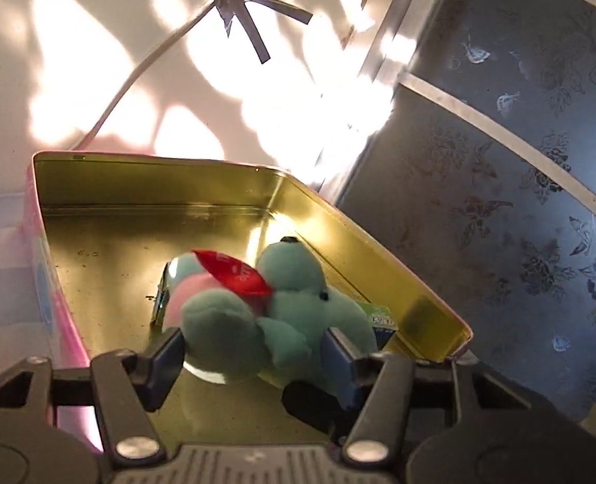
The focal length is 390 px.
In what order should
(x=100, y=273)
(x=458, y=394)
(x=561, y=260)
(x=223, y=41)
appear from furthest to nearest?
(x=561, y=260), (x=223, y=41), (x=100, y=273), (x=458, y=394)

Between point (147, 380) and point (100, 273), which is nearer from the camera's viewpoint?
point (147, 380)

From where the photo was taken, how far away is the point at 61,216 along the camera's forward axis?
32.0 cm

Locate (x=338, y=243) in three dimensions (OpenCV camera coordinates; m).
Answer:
(0.046, 0.002, 0.438)

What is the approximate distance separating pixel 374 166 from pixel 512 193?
23.6cm

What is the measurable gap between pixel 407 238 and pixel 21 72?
579 millimetres

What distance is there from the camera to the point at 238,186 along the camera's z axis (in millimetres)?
459

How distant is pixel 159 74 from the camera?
38.7 cm

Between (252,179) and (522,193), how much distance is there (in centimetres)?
38.5

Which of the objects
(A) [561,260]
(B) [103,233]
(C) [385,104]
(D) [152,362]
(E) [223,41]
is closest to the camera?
(D) [152,362]

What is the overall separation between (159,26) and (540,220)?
54.9 cm

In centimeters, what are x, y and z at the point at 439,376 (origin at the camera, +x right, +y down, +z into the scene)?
(3.8, 3.5, 9.5)

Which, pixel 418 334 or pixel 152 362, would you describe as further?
pixel 418 334

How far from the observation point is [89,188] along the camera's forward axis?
334mm

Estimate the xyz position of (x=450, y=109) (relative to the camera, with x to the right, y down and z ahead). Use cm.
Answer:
(23.9, -20.3, 54.7)

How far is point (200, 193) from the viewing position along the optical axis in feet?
1.405

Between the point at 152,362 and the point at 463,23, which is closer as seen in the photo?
the point at 152,362

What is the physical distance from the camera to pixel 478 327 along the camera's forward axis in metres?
0.561

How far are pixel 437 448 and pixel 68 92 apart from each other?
16.02 inches

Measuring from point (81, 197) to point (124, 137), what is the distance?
106mm

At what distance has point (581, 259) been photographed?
45.0 centimetres

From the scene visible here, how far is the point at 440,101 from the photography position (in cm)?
55.4

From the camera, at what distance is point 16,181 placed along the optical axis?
327 mm
